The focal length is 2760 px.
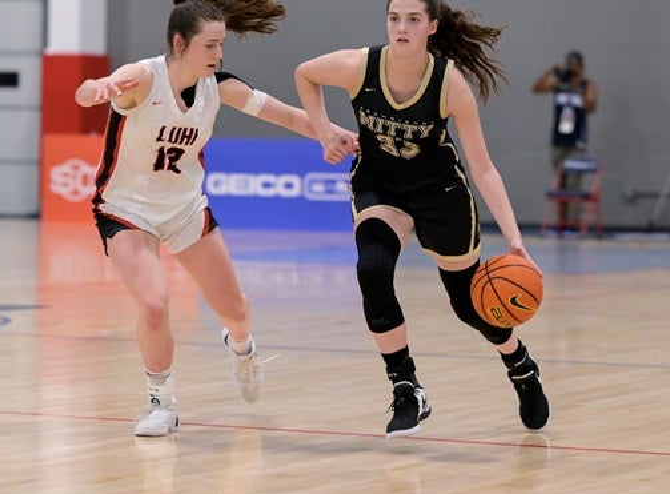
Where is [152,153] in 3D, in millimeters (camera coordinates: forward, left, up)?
(10644, 703, 359)

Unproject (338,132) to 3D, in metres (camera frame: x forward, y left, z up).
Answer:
(10.69, -0.02, 0.44)

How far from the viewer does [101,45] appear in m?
36.7

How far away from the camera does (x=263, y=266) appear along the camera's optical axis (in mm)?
23360

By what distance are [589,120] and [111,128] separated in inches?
889

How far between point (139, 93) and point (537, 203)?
75.9ft

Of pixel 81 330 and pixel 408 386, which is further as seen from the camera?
pixel 81 330

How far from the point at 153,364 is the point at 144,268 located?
404mm

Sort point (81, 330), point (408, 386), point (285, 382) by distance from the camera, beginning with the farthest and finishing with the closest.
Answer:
point (81, 330), point (285, 382), point (408, 386)

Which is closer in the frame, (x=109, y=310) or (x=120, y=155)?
(x=120, y=155)

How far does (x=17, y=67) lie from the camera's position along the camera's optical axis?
37.0 meters

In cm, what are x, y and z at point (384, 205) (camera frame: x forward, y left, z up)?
(1054, -19, 16)

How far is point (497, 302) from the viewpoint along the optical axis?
10.2 metres

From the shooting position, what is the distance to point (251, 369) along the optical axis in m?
11.4

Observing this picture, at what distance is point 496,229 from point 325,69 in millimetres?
22025

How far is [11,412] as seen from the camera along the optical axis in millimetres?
11209

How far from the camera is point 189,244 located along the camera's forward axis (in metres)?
10.8

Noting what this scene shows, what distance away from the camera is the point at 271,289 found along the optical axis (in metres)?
20.3

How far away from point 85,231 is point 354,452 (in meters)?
20.8

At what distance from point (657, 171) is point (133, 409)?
70.5ft

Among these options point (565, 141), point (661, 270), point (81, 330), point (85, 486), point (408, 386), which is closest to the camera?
point (85, 486)

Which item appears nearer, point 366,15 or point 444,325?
point 444,325

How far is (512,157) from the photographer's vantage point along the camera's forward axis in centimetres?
3373
